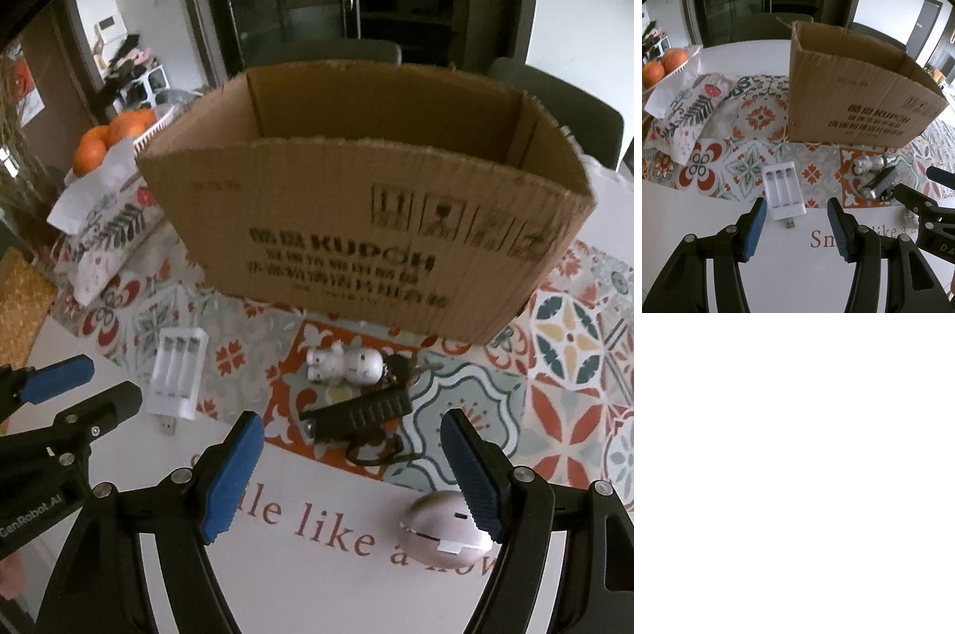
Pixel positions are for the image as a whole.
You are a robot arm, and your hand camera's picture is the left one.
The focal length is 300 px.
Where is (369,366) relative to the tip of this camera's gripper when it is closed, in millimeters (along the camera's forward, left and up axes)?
(61, -18, 13)

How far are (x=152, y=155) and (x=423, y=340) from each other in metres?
0.218

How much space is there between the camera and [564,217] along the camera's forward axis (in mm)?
83

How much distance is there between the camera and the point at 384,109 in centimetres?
19.6

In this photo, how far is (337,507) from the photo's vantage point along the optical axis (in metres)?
0.169

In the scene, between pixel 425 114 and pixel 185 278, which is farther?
pixel 185 278

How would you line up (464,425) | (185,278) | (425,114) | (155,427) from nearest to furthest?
(464,425) < (425,114) < (155,427) < (185,278)

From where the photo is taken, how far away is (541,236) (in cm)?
9.7

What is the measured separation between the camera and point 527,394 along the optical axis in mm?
180

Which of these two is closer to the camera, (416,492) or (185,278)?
(416,492)

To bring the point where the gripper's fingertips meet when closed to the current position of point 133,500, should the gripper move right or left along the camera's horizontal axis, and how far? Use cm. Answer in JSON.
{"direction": "left", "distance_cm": 7.0}

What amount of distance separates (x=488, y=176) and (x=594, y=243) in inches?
12.21

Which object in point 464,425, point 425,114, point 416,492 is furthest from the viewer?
point 425,114

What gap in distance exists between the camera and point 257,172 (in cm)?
12.3

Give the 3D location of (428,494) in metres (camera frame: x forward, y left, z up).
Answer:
(0.163, -0.071, -0.116)

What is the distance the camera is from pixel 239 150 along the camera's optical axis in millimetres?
113

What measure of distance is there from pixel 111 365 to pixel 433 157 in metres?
0.315

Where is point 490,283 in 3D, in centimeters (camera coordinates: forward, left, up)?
(13.7, -8.9, 1.9)

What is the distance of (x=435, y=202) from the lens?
108mm

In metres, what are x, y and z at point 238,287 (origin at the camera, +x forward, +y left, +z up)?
(0.238, 0.064, 0.023)

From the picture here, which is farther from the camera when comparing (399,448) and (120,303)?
(120,303)

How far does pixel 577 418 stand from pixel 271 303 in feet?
0.902

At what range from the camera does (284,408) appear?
207 mm

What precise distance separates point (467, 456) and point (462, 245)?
0.300ft

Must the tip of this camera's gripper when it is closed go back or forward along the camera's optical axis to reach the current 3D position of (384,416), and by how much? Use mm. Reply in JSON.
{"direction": "forward", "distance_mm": 44}

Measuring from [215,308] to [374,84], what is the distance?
23.0 cm

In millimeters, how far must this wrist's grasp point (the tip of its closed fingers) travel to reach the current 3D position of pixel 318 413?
54
